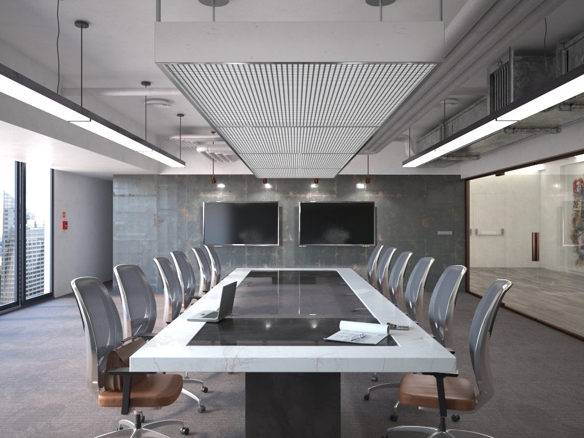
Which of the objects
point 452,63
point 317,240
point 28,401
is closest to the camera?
point 452,63

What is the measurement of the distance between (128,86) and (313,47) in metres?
5.11

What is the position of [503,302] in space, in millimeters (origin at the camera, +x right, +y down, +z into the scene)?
(3748, 1482, 8972)

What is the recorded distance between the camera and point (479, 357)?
3007mm

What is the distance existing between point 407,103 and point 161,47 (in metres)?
3.62

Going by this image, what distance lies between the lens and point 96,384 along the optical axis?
320 centimetres

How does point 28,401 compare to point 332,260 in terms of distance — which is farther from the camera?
point 332,260

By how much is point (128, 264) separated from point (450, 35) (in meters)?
3.17

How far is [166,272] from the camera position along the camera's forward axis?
5123 millimetres

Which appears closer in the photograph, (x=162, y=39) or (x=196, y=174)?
(x=162, y=39)

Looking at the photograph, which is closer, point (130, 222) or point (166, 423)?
point (166, 423)

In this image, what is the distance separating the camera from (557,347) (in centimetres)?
614

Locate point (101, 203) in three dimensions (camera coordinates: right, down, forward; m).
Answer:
(-4.72, -0.37, 12.54)

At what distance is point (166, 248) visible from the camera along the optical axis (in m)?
10.9

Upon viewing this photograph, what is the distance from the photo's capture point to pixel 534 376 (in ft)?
16.5

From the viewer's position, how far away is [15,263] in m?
8.85

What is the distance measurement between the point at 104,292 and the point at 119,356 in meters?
0.51

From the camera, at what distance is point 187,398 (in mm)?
4395

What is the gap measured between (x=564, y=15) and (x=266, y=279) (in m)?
4.50

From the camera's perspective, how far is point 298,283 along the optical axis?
644 centimetres

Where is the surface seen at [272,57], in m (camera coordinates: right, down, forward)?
(-0.09, -0.76, 2.39)

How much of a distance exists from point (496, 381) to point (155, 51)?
4291 millimetres

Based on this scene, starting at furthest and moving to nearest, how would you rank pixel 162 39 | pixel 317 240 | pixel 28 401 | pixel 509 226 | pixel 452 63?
pixel 317 240, pixel 509 226, pixel 28 401, pixel 452 63, pixel 162 39
